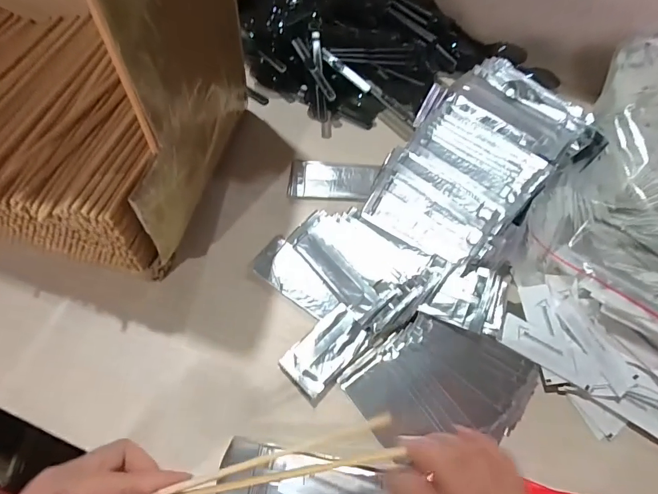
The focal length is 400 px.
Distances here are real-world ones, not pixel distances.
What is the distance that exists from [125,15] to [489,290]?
358 mm

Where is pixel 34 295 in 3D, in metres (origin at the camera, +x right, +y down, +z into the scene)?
(-0.289, 0.047, 0.393)

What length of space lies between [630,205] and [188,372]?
1.468 feet

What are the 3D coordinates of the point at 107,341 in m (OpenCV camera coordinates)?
(-0.210, 0.089, 0.380)

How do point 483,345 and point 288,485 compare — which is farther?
point 483,345

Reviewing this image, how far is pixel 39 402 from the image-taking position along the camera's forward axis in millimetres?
356

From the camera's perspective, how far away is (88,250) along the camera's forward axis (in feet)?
1.148

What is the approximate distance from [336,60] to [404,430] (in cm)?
40.8

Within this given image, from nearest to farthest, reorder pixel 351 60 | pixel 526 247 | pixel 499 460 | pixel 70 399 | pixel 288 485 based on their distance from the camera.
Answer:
pixel 499 460, pixel 288 485, pixel 70 399, pixel 526 247, pixel 351 60

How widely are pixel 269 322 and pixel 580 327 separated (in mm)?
304

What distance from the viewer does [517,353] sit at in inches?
14.97

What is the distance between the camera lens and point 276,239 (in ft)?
1.412

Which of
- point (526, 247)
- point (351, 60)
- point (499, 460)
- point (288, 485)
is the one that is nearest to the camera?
point (499, 460)

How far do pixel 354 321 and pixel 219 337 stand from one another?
0.131m

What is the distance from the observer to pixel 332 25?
18.99 inches

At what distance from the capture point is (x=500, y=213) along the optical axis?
380 mm

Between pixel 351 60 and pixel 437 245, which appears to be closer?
pixel 437 245

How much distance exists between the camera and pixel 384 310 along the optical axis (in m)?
0.391

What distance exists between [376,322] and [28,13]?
522 millimetres

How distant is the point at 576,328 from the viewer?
0.388 metres

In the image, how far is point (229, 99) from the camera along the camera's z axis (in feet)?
1.384

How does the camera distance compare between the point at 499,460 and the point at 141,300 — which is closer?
the point at 499,460

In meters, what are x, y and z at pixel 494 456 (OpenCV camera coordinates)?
(0.108, 0.137, 0.261)
